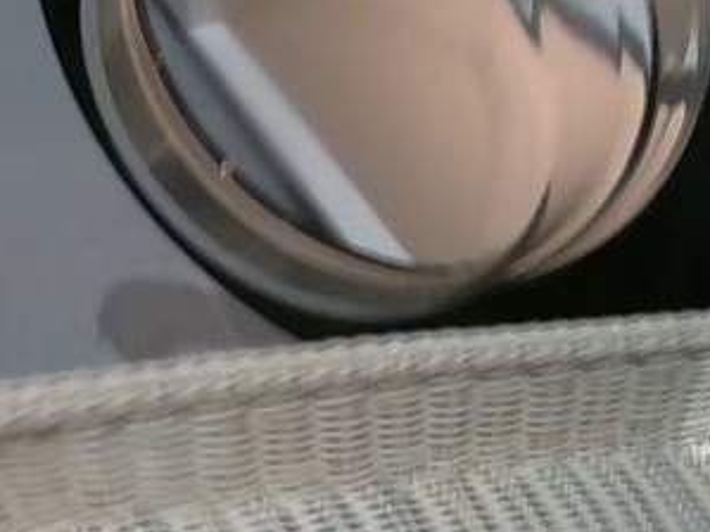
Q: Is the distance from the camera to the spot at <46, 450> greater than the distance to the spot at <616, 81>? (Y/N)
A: N.
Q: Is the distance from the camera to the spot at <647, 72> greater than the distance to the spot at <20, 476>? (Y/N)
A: Y.
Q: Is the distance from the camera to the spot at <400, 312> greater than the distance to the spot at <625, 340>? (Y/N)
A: Y.
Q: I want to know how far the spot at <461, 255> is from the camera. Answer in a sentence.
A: It's about 15.7 inches away.
